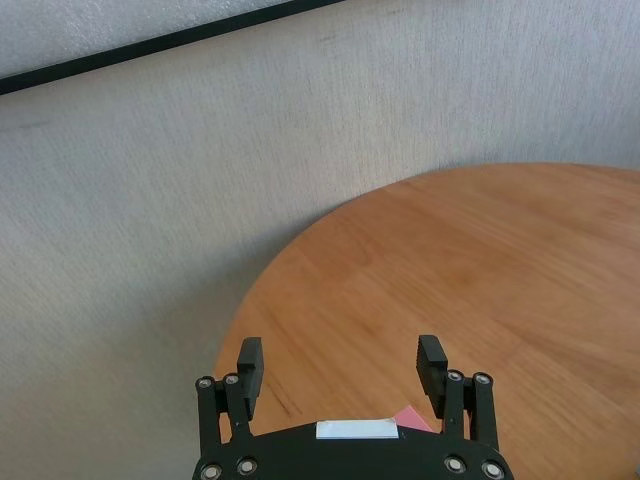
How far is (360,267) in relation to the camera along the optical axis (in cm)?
43.4

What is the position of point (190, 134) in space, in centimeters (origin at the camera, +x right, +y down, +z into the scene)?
(-13.4, -11.8, 42.0)

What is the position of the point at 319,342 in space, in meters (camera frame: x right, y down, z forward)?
(0.004, 0.092, 0.368)

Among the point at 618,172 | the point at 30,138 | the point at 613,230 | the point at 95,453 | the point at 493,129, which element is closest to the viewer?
the point at 30,138

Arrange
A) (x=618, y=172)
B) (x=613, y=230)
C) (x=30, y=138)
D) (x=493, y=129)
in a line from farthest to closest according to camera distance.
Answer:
(x=493, y=129)
(x=618, y=172)
(x=613, y=230)
(x=30, y=138)

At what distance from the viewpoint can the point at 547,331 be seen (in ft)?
1.09

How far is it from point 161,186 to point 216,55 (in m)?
0.15

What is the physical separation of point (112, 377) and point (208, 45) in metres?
0.48

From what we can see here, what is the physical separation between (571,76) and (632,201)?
222 mm

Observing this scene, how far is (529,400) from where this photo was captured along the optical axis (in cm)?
29.2

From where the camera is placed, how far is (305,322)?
38.9cm

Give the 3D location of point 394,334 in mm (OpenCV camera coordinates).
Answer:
(73, 83, 360)

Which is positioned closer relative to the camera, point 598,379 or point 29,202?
point 598,379

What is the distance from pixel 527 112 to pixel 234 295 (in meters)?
0.50

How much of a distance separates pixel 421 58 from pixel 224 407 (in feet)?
1.48

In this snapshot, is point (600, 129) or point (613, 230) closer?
point (613, 230)

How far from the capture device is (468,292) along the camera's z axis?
38.0 cm

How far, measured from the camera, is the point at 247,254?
0.54m

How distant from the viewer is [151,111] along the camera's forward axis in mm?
394

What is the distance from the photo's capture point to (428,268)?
41.5 cm

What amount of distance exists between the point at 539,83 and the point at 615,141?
234 mm

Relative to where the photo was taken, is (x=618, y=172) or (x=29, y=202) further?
(x=618, y=172)

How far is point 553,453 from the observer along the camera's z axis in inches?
10.35
